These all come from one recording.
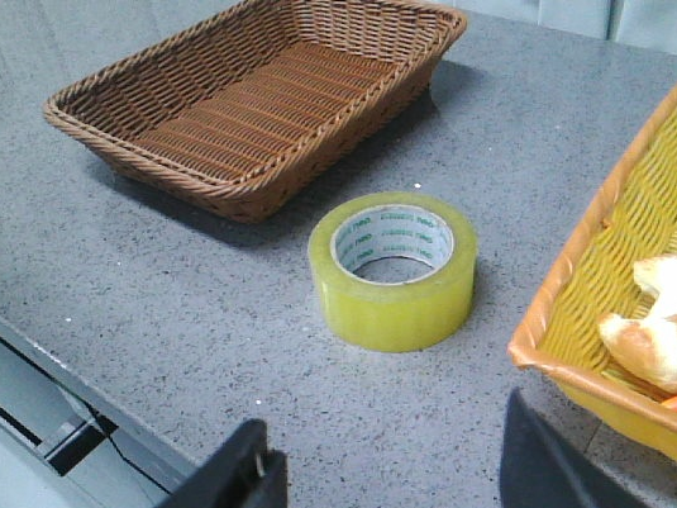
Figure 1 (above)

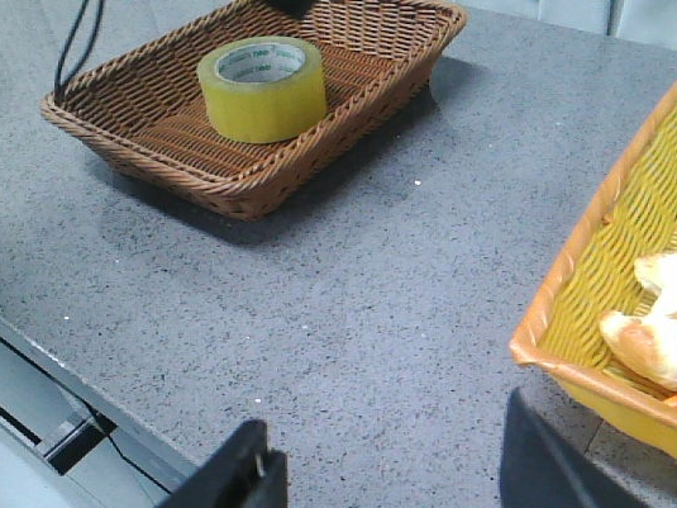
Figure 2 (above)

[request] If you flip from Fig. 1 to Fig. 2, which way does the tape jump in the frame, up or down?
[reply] Up.
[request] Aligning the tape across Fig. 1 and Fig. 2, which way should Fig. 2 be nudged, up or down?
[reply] Down.
